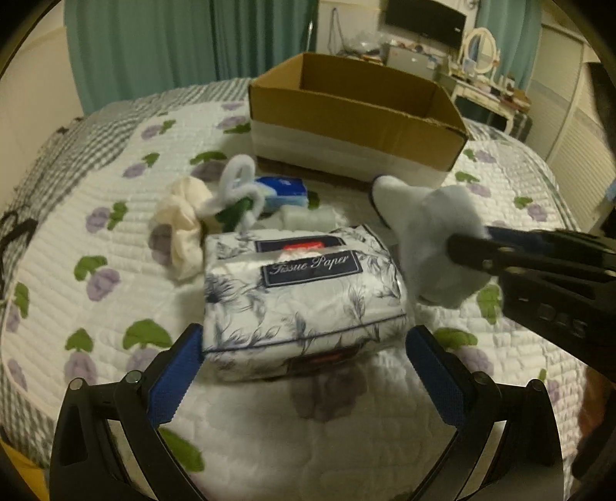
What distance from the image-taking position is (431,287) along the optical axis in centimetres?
13.3

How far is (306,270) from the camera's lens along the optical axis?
12.0 cm

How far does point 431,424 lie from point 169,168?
38.5 centimetres

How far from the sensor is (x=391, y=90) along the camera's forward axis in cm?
27.9

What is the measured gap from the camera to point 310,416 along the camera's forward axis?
0.113m

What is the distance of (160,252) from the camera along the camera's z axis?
0.208m

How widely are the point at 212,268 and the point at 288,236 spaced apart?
48 mm

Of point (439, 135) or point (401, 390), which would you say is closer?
point (401, 390)

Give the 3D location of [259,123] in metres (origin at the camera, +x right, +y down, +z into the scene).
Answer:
(-0.047, -0.138, 0.210)

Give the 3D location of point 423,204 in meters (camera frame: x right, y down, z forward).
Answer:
(0.080, -0.037, 0.146)

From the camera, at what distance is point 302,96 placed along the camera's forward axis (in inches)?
6.84

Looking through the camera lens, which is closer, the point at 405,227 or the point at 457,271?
the point at 457,271

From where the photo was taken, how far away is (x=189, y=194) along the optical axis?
19.3 centimetres

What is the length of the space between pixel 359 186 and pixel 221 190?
6.05 inches

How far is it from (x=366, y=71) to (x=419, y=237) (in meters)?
0.293

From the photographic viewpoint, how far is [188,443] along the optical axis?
0.094m

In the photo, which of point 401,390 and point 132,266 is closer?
point 401,390
